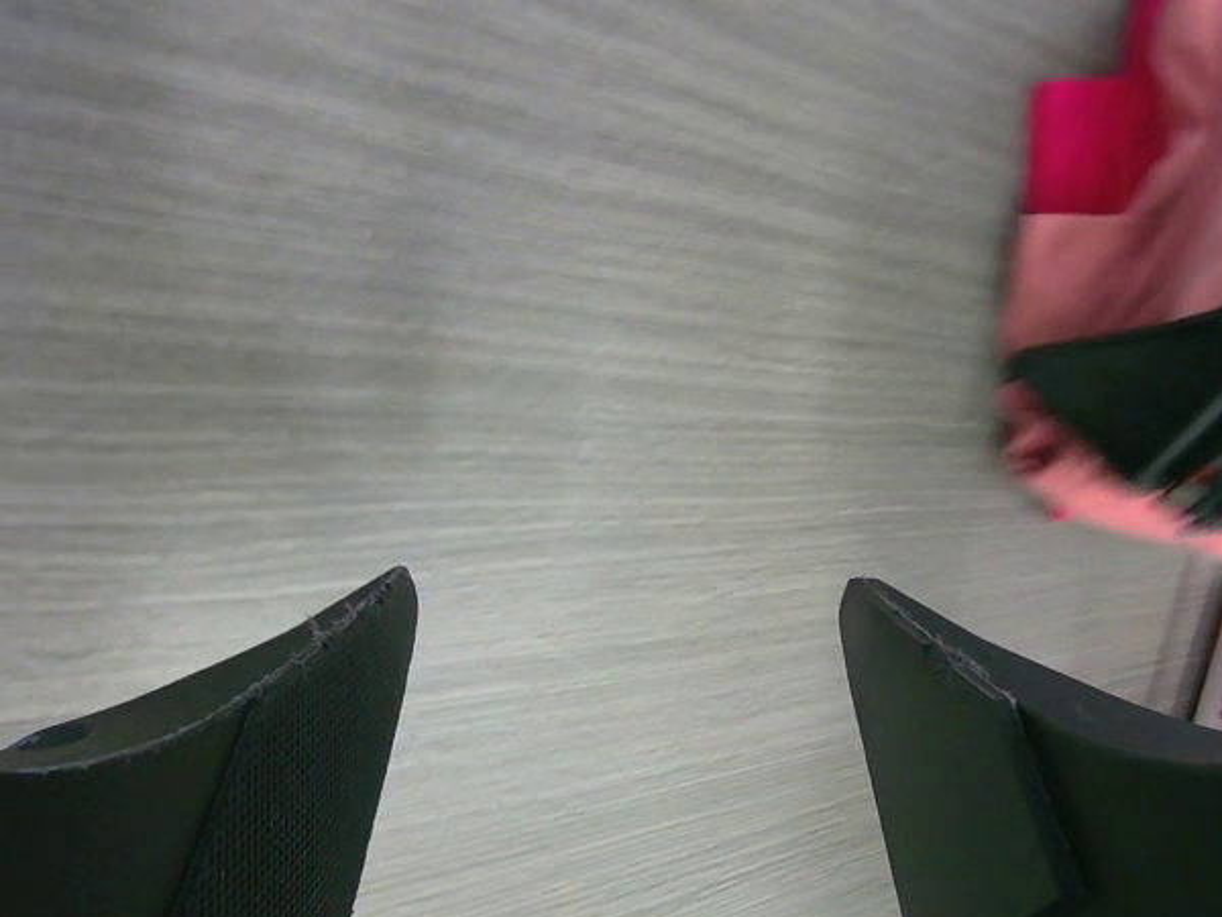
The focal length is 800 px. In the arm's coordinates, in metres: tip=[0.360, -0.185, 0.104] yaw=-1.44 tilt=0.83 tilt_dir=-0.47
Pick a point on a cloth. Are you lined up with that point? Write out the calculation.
Cloth: at (1165, 174)
Spot straight below the gripper: (469, 498)
Gap right in the picture ≈ 0.274 m
Gap up in the picture ≈ 0.104 m
Picture right, in the arm's axes = (cos(yaw), sin(yaw)) = (cos(-1.44), sin(-1.44)) = (0.130, -0.991)
Picture up, in the arm's axes = (-sin(yaw), cos(yaw)) = (0.991, 0.130)
Move = gap right × picture right + gap up × picture up = 0.274 × (0.130, -0.991) + 0.104 × (0.991, 0.130) = (0.139, -0.258) m
Goal = tip + move = (0.360, -0.185) + (0.139, -0.258) = (0.499, -0.443) m
Distance to move = √(0.139² + (-0.258)²) = 0.293 m
Lined up (within 0.02 m)? 0.293 ≥ 0.02, so no
